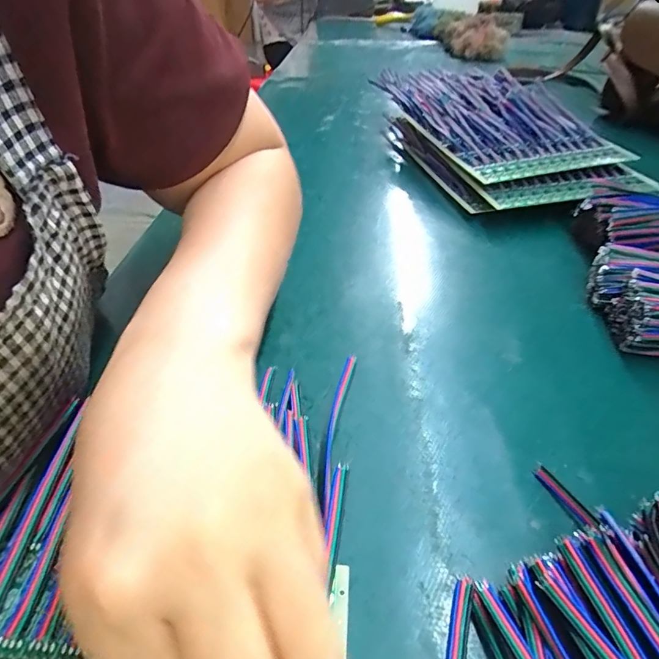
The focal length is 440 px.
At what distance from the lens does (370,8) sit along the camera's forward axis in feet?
4.59

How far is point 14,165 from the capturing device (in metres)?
0.16

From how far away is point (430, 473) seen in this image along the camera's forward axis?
8.35 inches

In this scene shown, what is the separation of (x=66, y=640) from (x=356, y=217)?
34.3 cm

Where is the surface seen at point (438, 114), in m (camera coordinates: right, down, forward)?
(0.116, -0.231, 0.472)

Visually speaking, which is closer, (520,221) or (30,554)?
(30,554)

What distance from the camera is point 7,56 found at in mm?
146

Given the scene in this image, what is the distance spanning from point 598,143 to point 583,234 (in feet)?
0.45

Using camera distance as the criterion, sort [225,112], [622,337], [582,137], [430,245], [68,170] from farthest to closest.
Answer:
[582,137], [430,245], [622,337], [225,112], [68,170]

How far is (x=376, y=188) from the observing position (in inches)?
17.62

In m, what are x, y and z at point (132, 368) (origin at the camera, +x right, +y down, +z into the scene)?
(-0.066, 0.013, 0.149)

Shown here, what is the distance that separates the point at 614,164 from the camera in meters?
0.42

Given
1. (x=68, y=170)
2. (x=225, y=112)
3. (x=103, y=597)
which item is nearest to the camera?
(x=103, y=597)

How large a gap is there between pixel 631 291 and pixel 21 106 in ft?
1.08

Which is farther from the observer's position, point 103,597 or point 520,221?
point 520,221

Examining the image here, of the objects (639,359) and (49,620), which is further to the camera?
(639,359)

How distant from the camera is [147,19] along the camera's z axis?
0.19 meters

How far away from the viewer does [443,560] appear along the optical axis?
0.18 meters

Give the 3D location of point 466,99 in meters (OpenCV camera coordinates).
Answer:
(0.152, -0.255, 0.491)

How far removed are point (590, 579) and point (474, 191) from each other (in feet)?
1.10

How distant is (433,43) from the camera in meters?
1.02

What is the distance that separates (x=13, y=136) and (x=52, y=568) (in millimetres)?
164

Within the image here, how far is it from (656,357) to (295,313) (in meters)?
0.23
